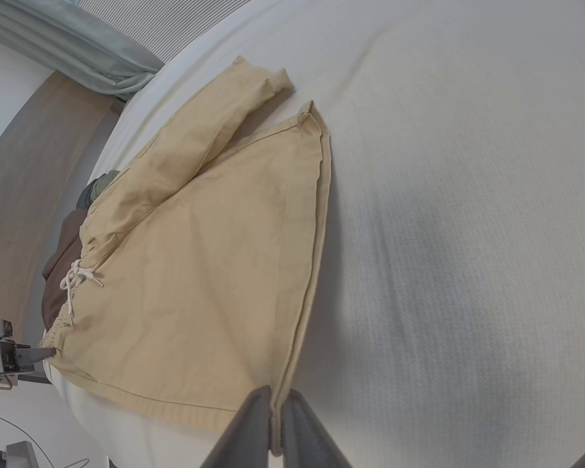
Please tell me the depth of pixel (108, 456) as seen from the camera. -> It's about 0.171 m away.
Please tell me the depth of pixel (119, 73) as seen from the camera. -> It's about 0.900 m away.
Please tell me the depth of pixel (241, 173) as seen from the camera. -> It's about 0.215 m away.
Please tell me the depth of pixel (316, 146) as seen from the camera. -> It's about 0.180 m away.
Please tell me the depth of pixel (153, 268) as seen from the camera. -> It's about 0.227 m away.
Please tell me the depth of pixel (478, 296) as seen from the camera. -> It's about 0.097 m away.
